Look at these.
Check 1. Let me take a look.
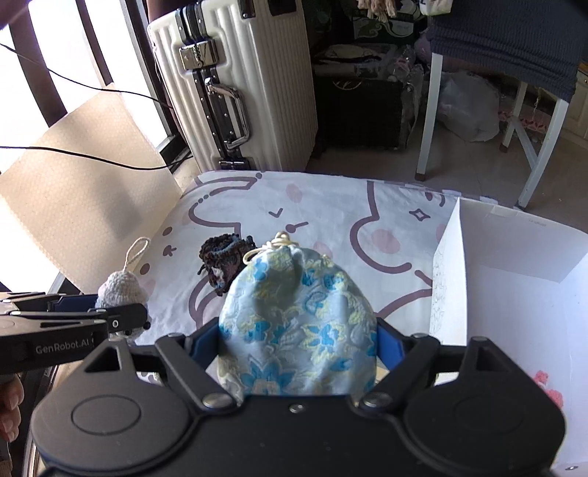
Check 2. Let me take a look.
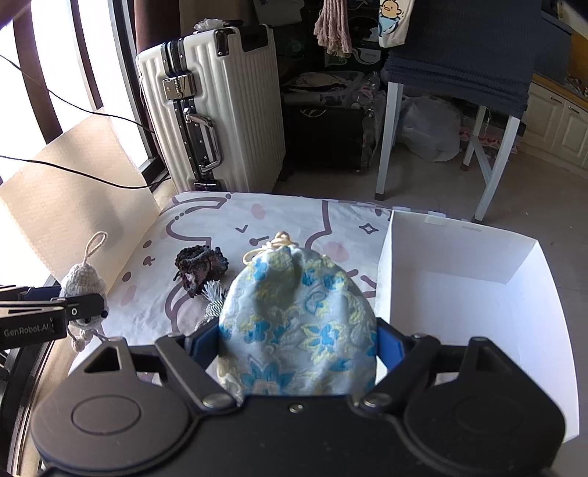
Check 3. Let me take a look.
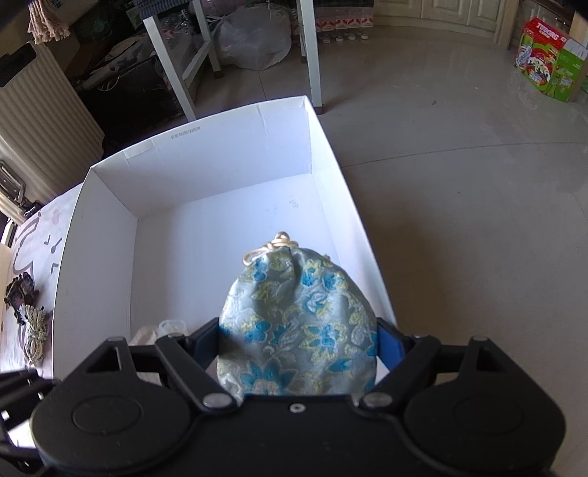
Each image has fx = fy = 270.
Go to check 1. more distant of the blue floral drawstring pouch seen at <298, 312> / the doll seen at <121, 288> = doll
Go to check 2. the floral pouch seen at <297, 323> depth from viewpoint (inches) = 5
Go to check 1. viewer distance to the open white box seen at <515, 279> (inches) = 13
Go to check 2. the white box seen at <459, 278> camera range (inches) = 16
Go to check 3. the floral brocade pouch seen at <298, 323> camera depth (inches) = 5
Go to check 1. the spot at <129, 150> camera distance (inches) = 17
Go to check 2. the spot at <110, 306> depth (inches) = 16
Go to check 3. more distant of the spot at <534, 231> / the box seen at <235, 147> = spot at <534, 231>
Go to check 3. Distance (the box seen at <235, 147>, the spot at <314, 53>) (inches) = 16
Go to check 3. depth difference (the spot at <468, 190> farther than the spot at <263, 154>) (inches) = 8
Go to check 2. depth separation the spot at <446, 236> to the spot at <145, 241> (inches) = 6
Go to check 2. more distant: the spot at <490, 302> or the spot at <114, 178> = spot at <114, 178>
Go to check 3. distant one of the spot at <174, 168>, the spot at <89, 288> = spot at <174, 168>
